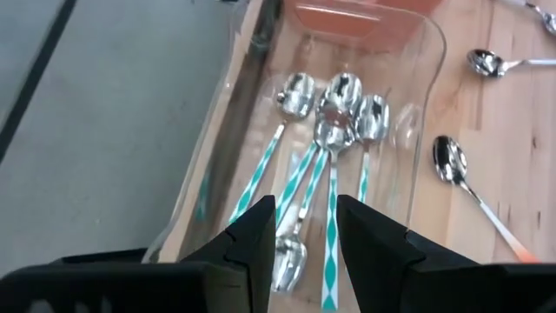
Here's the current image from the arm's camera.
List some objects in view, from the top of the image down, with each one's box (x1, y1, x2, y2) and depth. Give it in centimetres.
clear plastic tray: [144, 0, 446, 312]; 32.3 cm
terracotta container: [284, 0, 442, 52]; 28.3 cm
silver spoon: [467, 50, 556, 77]; 29.4 cm
silver spoon: [317, 72, 362, 116]; 28.9 cm
silver spoon: [229, 73, 316, 223]; 30.1 cm
silver spoon: [354, 95, 390, 203]; 28.5 cm
teal and white spoon: [314, 111, 355, 311]; 28.6 cm
silver spoon: [433, 136, 539, 263]; 26.8 cm
teal and white spoon: [271, 150, 328, 293]; 26.3 cm

